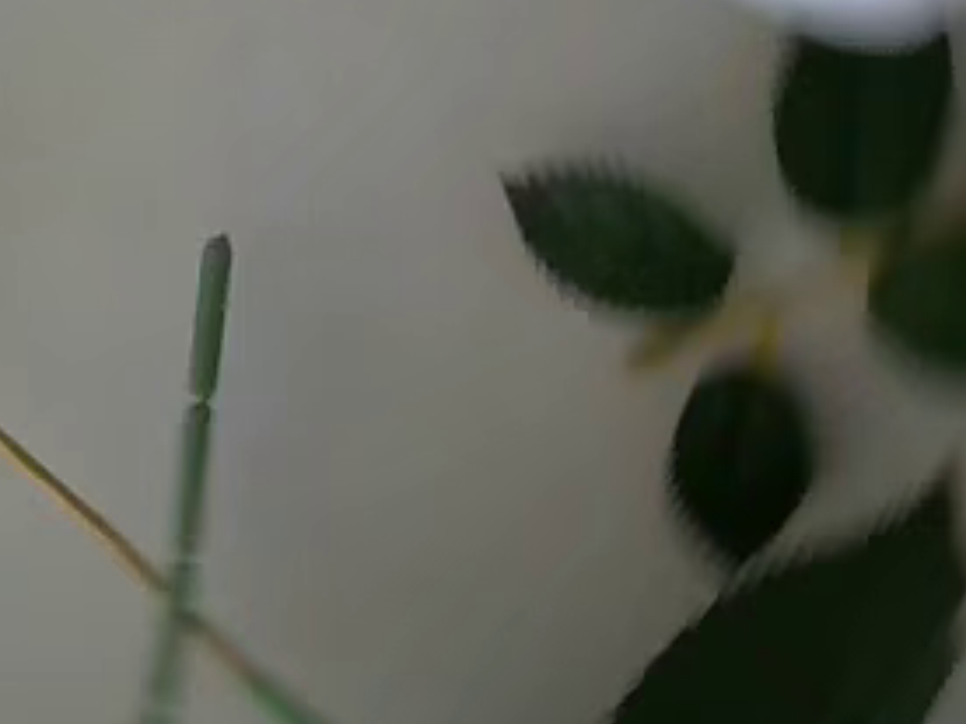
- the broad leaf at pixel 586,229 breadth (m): 0.025
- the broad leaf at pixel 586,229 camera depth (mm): 259
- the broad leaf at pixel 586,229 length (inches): 1.8
